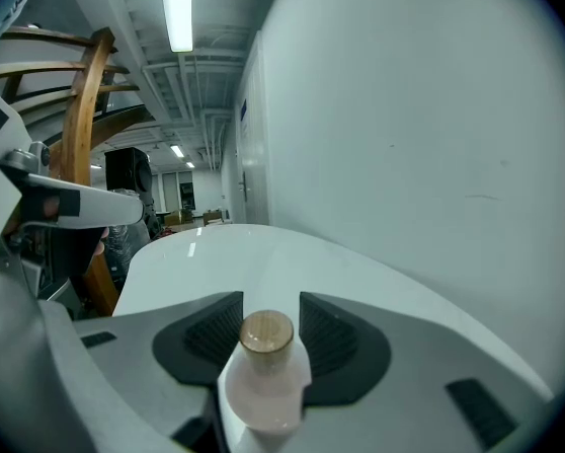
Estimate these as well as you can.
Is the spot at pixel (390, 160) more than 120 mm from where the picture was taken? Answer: Yes
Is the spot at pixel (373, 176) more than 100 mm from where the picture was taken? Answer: Yes
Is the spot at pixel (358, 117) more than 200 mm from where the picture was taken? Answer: Yes
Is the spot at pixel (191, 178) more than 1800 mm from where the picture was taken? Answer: Yes
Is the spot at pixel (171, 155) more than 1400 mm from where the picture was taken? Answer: Yes
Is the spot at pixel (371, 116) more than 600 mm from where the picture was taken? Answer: No
